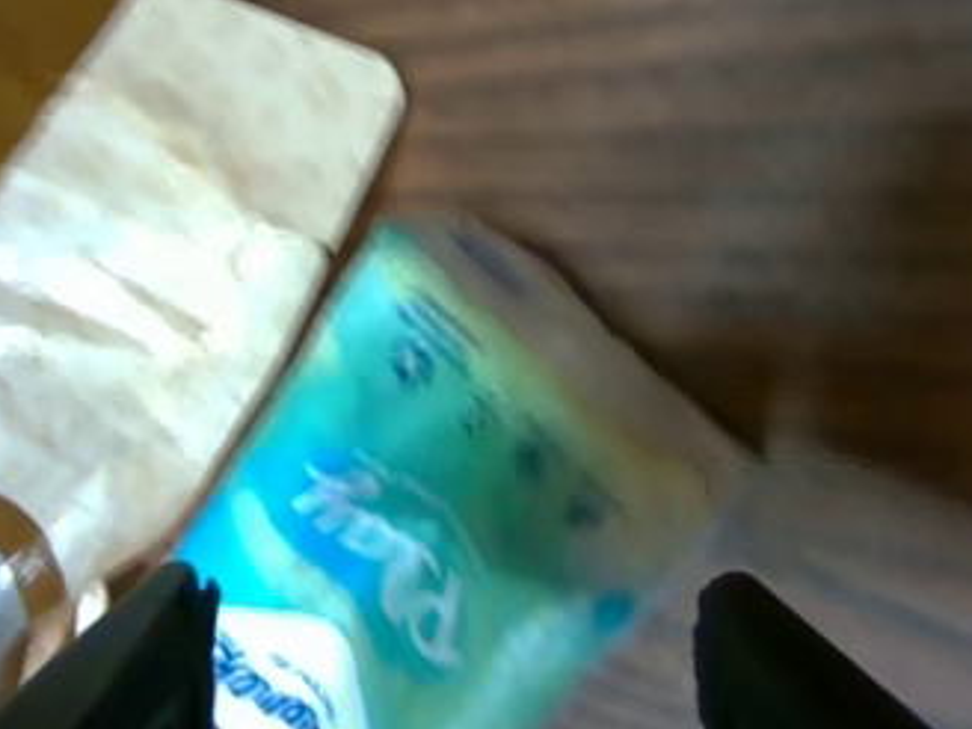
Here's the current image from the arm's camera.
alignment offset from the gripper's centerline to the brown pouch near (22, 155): 6.3 cm to the left and 3.1 cm up
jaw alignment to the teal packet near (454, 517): 0.3 cm to the left and 0.1 cm up
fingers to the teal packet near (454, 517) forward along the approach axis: 1.4 cm
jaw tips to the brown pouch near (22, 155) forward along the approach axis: 5.2 cm
